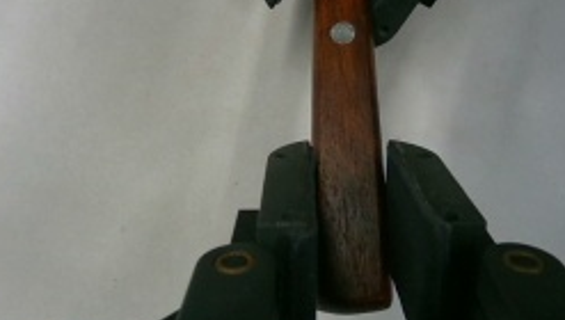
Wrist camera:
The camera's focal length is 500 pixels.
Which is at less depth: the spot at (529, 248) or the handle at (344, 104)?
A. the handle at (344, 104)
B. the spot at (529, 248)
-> B. the spot at (529, 248)
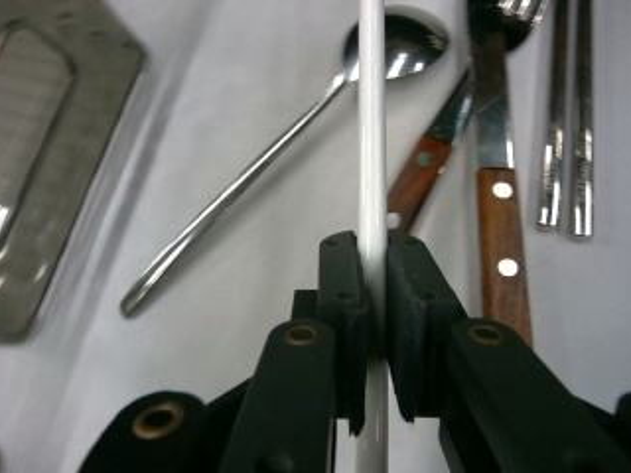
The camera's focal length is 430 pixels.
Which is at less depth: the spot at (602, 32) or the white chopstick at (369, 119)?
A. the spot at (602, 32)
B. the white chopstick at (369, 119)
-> B. the white chopstick at (369, 119)
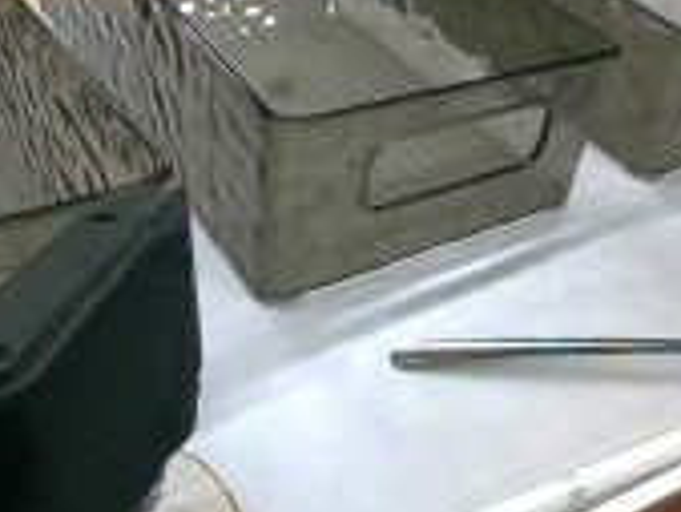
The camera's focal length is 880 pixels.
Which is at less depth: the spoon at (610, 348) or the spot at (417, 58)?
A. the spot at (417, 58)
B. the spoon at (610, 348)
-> B. the spoon at (610, 348)
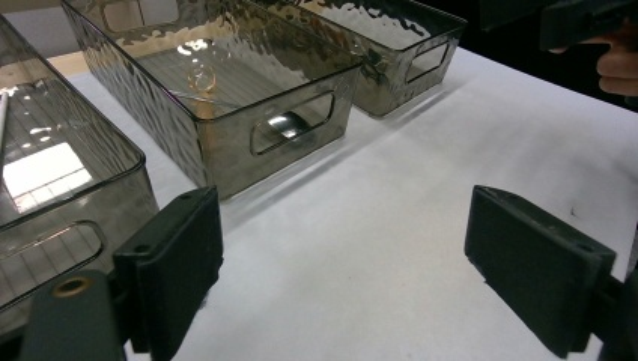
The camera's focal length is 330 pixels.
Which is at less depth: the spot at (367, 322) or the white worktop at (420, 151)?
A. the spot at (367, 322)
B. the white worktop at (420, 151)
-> A. the spot at (367, 322)
